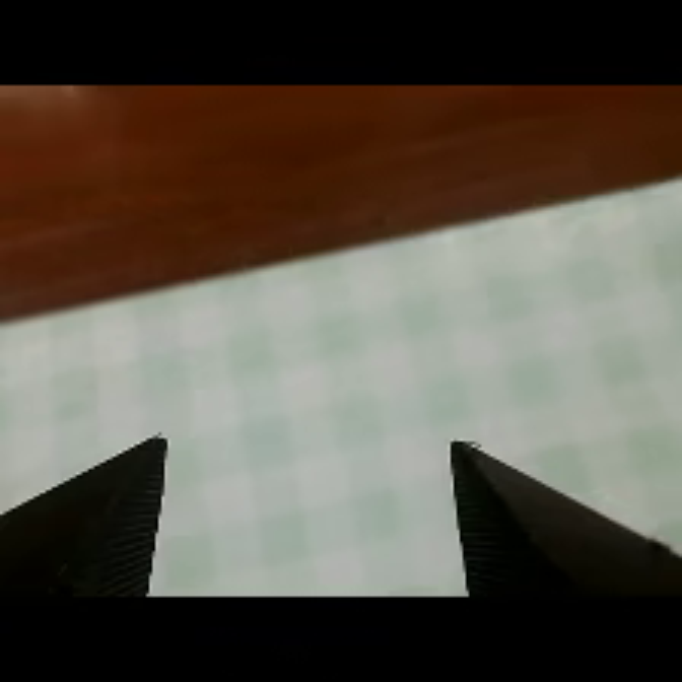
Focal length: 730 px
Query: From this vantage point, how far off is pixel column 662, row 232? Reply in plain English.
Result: It's about 0.661 metres away.
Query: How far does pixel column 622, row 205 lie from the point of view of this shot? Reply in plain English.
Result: The depth is 0.668 metres.
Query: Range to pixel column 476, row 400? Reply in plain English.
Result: Roughly 0.620 metres.
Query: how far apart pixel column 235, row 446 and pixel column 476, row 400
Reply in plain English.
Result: Estimated: 0.207 metres.
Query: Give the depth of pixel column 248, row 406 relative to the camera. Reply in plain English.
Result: 0.625 metres.
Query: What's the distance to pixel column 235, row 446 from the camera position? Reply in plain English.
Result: Looks like 0.614 metres.
